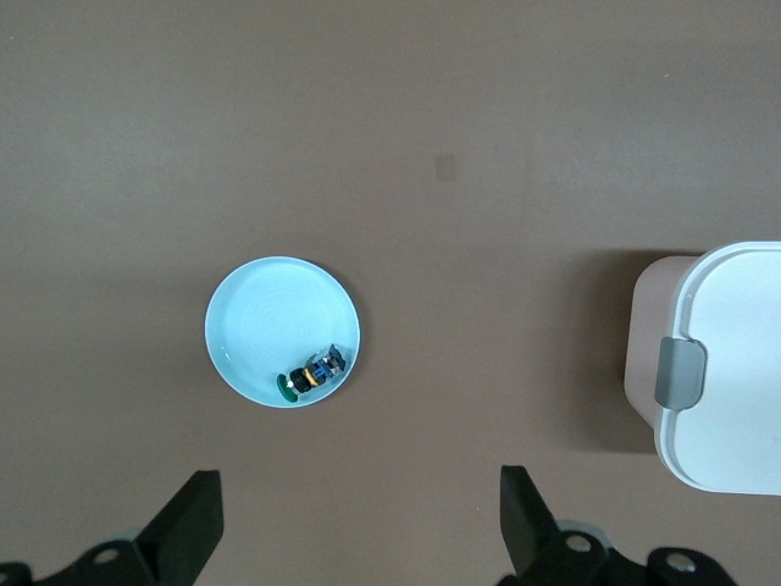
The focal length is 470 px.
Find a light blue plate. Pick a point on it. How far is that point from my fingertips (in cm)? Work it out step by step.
Where the fingertips would meet: at (364, 477), depth ≈ 16.4 cm
Light blue plate: at (277, 310), depth ≈ 57.4 cm
Forward = object depth − fingertip depth = 57.4 − 16.4 = 41.0 cm
Right of the fingertips ≈ -13.1 cm
Down from the fingertips ≈ -4.7 cm
Straight-line distance = √(forward² + right² + down²) = √(41.0² + (-13.1)² + (-4.7)²) = 43.3 cm
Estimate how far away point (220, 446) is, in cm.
60.9
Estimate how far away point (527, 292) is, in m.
0.566
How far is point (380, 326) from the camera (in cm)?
57.7
